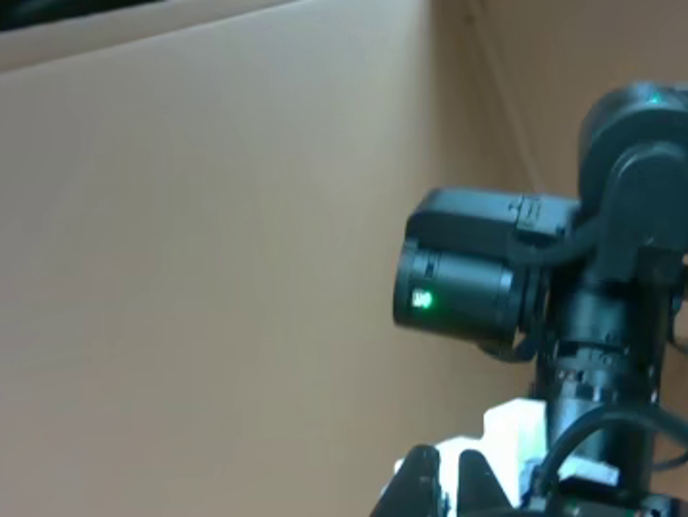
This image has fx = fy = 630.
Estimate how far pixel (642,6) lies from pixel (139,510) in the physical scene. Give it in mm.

901 millimeters

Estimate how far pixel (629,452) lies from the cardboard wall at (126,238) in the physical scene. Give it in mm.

562 millimeters

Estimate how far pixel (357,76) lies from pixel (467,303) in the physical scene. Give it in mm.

664 millimeters

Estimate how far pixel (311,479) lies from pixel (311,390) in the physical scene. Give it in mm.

109 millimeters

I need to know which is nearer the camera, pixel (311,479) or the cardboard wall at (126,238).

The cardboard wall at (126,238)

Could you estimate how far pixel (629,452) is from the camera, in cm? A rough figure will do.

23 centimeters

